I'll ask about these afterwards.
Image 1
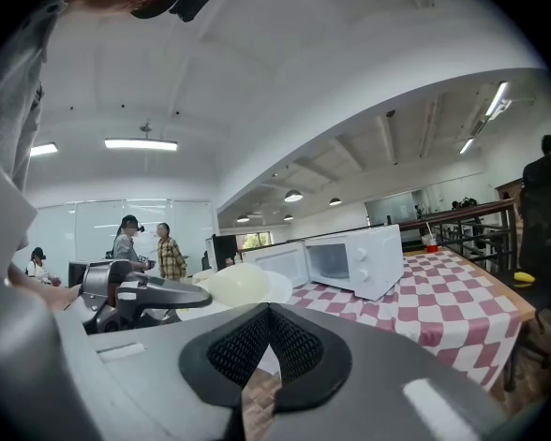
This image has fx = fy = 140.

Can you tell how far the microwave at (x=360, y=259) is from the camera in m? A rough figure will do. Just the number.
0.5
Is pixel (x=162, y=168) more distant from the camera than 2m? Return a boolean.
True
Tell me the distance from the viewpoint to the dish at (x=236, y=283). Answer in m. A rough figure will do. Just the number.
0.2
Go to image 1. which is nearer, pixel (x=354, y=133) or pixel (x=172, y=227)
pixel (x=172, y=227)
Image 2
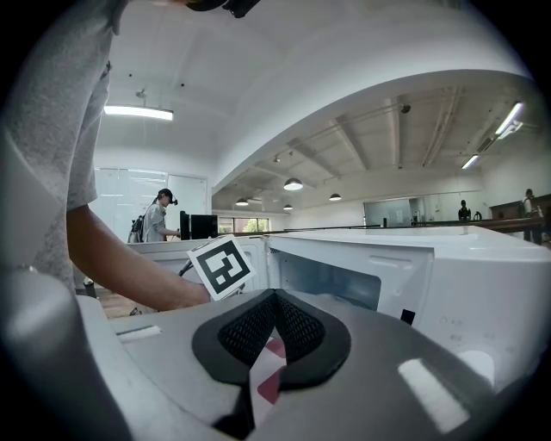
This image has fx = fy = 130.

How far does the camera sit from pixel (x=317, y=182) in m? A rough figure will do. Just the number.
5.3
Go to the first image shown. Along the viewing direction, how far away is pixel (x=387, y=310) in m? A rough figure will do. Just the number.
0.3
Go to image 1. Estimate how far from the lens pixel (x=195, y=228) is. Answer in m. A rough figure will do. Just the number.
3.1
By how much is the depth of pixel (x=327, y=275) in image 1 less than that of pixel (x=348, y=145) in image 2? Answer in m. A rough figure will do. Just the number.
2.7
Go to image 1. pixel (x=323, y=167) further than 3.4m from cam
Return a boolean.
True
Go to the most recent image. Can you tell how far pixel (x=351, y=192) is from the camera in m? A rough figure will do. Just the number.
4.7
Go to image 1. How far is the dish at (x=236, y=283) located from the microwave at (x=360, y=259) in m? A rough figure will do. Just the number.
0.5
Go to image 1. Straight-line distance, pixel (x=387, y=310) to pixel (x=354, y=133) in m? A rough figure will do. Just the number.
4.5
